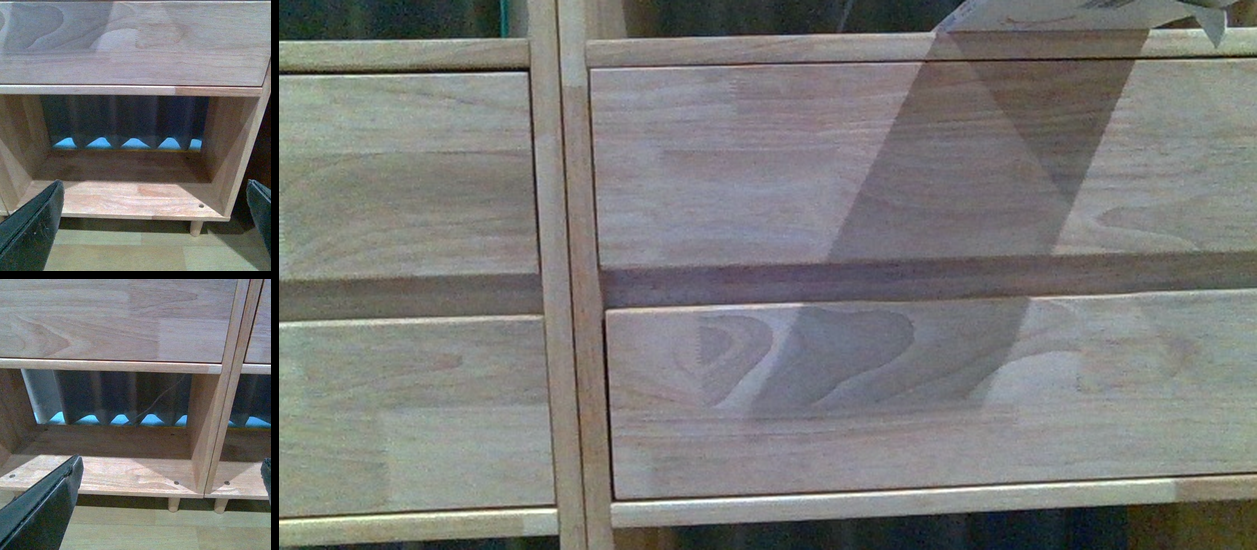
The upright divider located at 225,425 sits 0.40 m from the gripper's fingertips.
